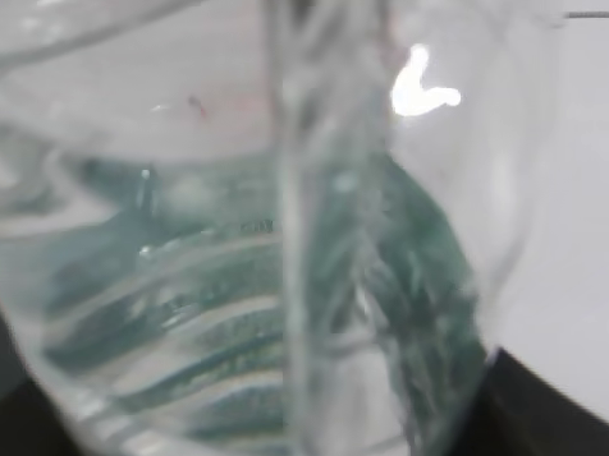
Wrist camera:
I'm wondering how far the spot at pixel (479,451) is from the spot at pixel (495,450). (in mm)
7
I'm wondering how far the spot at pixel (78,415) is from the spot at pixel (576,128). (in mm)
324
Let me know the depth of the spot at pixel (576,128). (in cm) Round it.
34
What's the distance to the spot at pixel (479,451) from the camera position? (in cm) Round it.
8
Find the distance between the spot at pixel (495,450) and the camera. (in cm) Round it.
7
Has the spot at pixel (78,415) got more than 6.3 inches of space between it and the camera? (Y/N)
N
